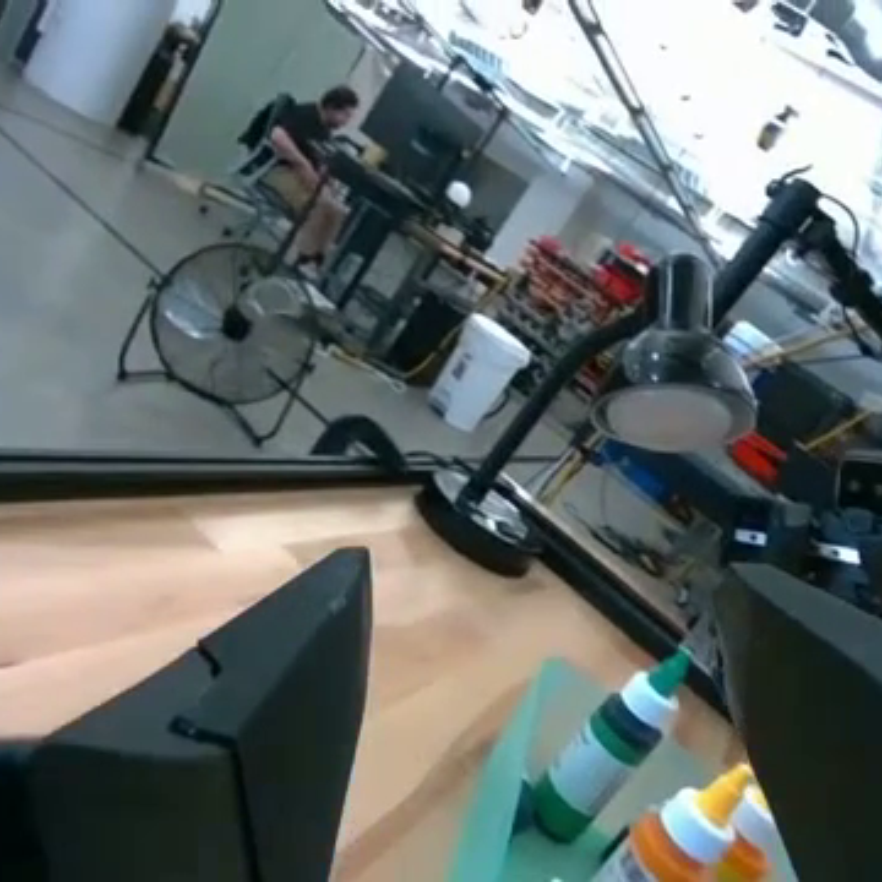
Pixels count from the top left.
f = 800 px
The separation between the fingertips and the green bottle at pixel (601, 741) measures 30.4 cm.
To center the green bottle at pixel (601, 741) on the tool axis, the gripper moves 4.8 cm to the right and 20.9 cm down.
